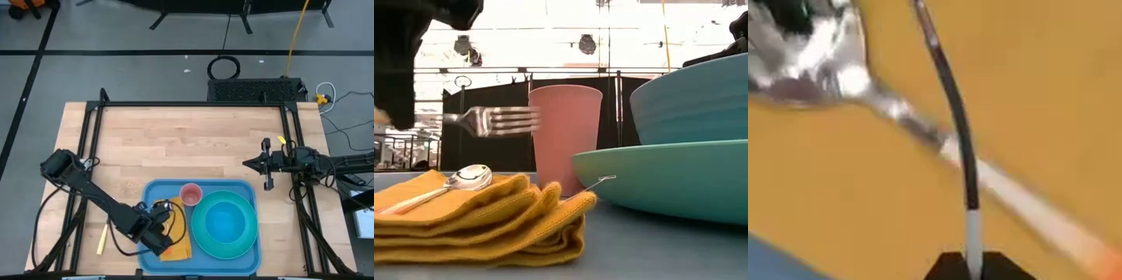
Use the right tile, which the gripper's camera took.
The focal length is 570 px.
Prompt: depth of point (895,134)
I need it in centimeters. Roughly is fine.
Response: 16 cm

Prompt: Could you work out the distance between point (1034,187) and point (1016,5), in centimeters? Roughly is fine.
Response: 5 cm

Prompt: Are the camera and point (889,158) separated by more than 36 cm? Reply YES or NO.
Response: NO

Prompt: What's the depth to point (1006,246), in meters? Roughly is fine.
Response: 0.16 m

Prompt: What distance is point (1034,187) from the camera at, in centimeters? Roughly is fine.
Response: 16 cm

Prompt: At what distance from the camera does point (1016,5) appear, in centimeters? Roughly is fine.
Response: 16 cm

